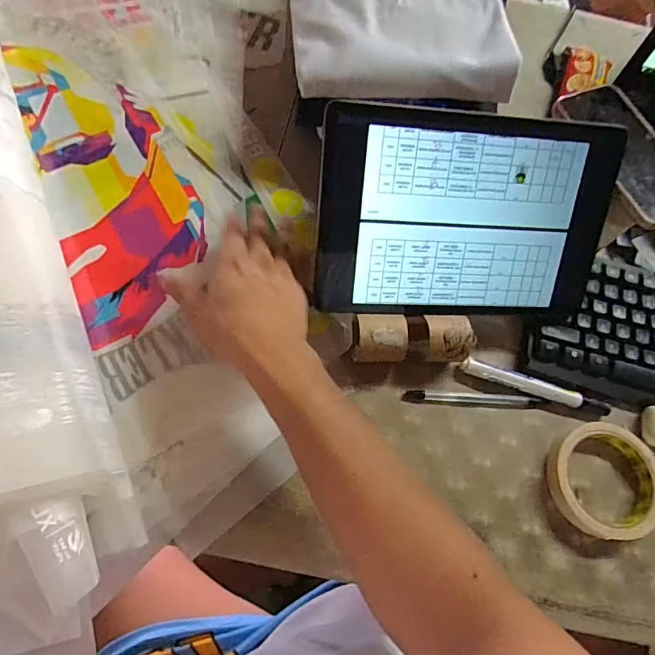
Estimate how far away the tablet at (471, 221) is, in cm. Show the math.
Edge pixels: (317, 208), (608, 208)
Actual size ≈ 24.3 cm
Size in pixels = 608 - 317 = 291 px
Focal length ≈ 470 px
Distance = focal length × actual size / size in pixels = 470 × 24.3 / 291 = 39.2 cm
